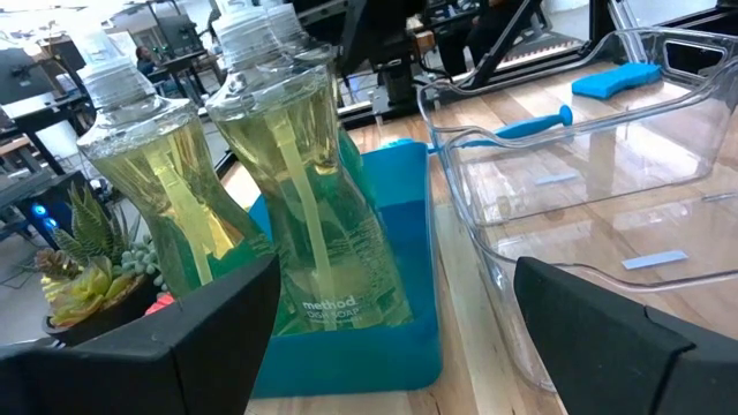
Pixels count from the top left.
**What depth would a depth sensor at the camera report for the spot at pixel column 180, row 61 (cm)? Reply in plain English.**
It's about 504.1 cm away.

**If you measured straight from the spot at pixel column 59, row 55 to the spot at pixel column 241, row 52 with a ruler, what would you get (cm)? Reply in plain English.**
I'd say 475.2 cm.

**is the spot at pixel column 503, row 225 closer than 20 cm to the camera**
No.

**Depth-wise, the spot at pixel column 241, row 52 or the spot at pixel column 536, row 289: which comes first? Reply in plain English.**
The nearer one is the spot at pixel column 536, row 289.

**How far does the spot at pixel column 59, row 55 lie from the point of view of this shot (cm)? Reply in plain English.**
Around 358.5 cm.

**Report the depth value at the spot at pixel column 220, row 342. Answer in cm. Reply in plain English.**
It's roughly 7.0 cm from the lens.

